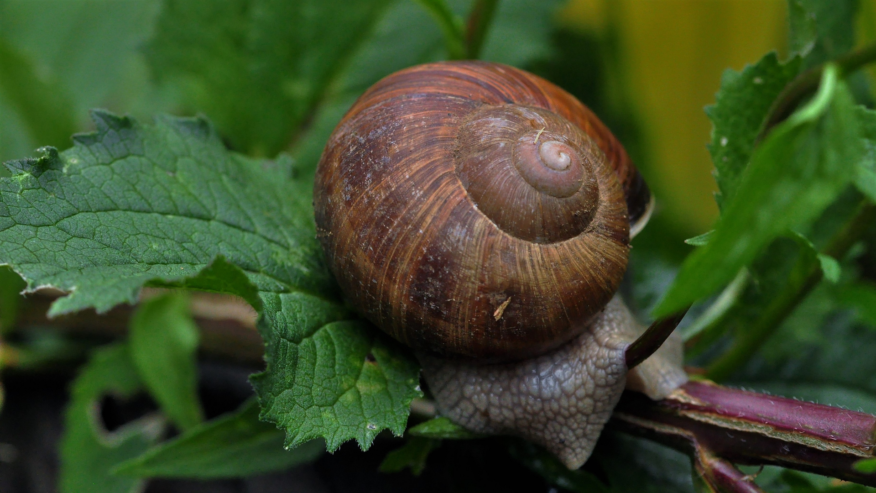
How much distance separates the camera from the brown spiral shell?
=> Depth: 11.9cm.
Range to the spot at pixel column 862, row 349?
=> Approximately 16.7cm.
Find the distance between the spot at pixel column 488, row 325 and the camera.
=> Close to 11.9cm.
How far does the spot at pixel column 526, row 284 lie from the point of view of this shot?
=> I'd estimate 11.8cm.
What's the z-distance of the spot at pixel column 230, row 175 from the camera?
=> It's roughly 13.6cm from the lens.
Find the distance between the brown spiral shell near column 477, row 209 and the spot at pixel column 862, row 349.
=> Estimated: 8.7cm.
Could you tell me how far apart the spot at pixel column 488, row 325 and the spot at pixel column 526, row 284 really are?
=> I get 0.7cm.
